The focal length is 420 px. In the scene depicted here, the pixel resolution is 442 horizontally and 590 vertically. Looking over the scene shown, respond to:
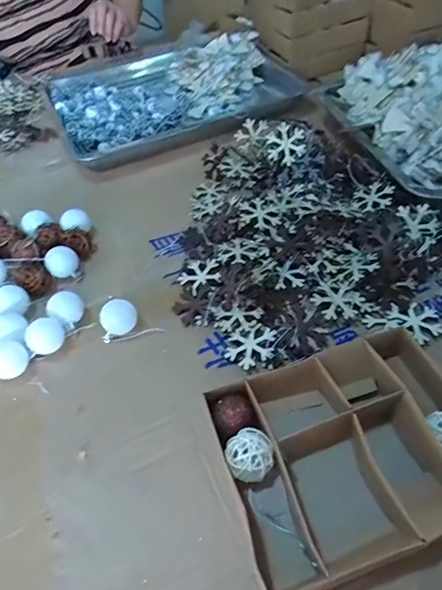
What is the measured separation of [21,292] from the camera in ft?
1.622

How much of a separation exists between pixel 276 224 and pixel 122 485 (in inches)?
13.20

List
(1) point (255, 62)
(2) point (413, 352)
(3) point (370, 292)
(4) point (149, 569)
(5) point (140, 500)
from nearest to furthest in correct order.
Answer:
(4) point (149, 569), (5) point (140, 500), (2) point (413, 352), (3) point (370, 292), (1) point (255, 62)

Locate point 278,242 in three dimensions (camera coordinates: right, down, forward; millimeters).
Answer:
(71, -64, 514)

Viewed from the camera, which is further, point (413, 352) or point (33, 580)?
point (413, 352)

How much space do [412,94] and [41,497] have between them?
2.049 ft

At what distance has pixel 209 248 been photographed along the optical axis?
0.538 m

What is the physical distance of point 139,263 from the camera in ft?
1.787

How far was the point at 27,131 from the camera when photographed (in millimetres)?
781

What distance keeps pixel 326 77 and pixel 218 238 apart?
19.66 inches

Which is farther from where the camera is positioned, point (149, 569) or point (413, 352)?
point (413, 352)

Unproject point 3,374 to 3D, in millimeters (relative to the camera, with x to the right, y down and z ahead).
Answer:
(-226, 82, 436)

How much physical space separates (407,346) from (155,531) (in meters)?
0.280

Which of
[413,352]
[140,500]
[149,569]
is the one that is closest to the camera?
[149,569]

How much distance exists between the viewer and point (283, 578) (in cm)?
30.8

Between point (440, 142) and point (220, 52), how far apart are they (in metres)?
0.517

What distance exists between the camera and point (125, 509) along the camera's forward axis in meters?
0.349

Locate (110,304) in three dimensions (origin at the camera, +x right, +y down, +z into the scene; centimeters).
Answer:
(-12.2, 1.1, 46.4)

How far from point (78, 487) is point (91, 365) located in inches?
4.84

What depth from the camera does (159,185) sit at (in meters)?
0.624

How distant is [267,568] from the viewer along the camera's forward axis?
315 millimetres

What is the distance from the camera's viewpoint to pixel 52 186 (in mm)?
673

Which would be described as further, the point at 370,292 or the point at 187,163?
the point at 187,163
